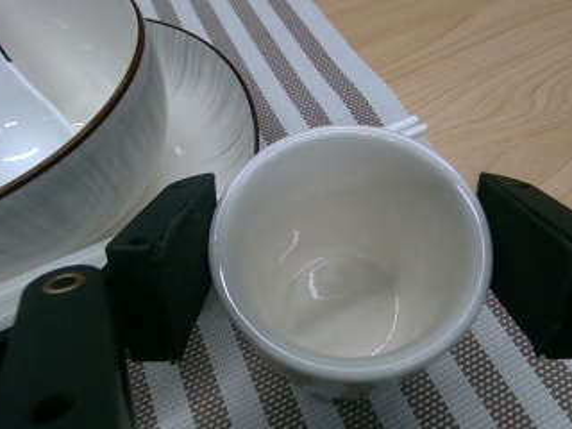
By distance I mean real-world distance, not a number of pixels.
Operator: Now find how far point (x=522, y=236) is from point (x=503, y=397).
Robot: Roughly 7.6 centimetres in a straight line.
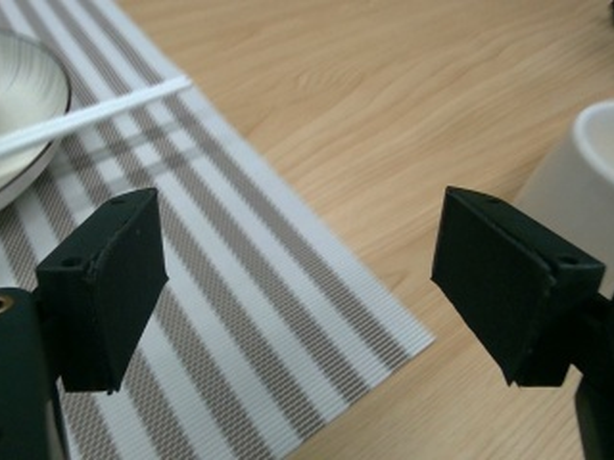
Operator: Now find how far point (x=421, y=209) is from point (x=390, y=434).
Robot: Roughly 11.7 centimetres in a straight line.
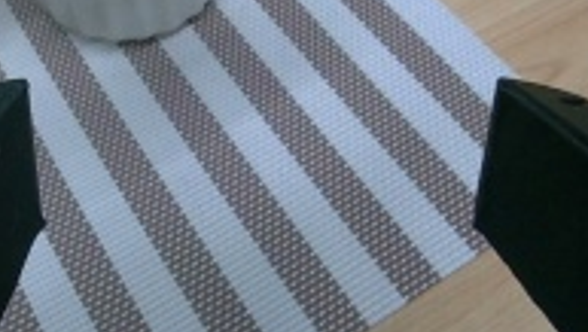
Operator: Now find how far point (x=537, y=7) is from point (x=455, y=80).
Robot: Roughly 4.2 centimetres in a straight line.
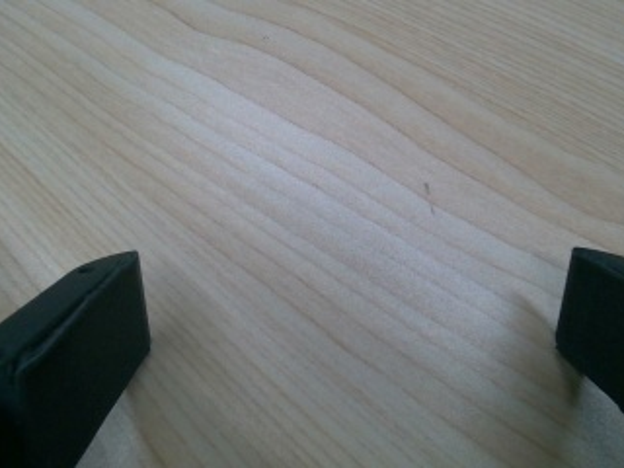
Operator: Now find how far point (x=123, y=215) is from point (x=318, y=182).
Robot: Roughly 5.2 centimetres in a straight line.
